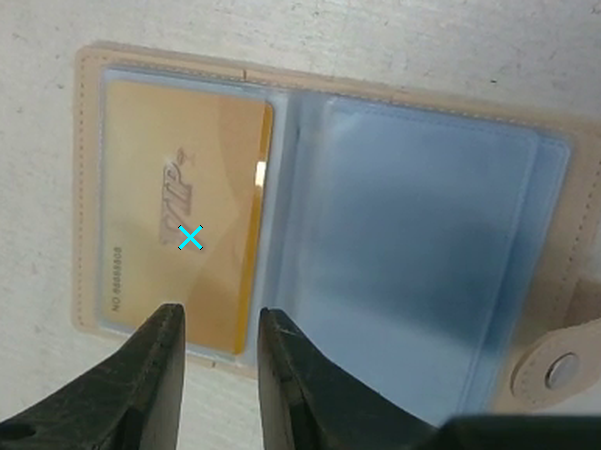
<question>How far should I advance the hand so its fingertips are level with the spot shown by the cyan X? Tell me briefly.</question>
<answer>5.1 centimeters forward.</answer>
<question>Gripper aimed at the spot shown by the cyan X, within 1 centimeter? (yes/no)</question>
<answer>No</answer>
